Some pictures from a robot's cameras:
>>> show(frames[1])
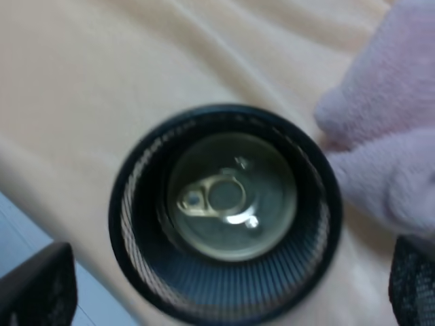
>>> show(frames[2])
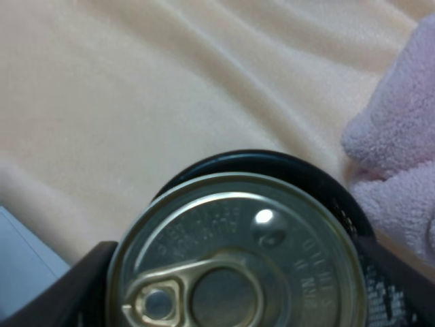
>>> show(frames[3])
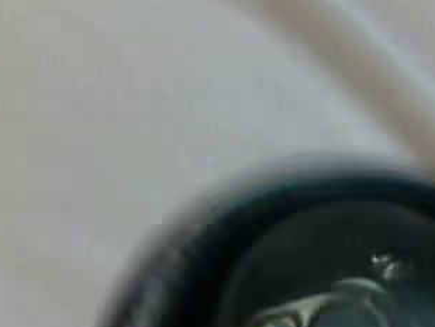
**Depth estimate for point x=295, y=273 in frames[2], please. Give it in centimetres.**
10.1 centimetres.

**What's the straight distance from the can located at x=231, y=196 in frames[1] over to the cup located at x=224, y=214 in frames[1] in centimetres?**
1.0 centimetres.

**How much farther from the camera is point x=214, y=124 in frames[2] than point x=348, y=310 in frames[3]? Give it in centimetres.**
4.7 centimetres.

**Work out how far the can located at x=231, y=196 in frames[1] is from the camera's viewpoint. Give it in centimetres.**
21.6 centimetres.

